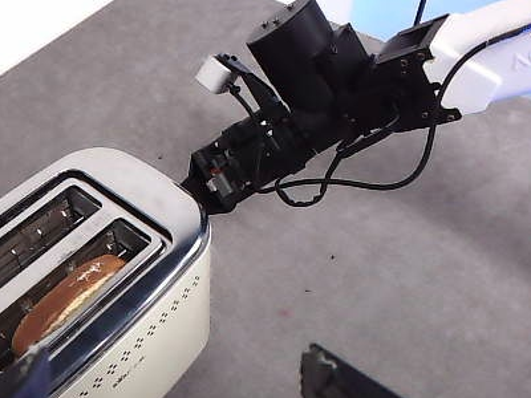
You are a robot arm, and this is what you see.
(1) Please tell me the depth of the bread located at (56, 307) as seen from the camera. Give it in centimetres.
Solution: 40.9 centimetres from the camera.
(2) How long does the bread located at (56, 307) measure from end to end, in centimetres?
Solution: I make the bread located at (56, 307) about 9.6 centimetres.
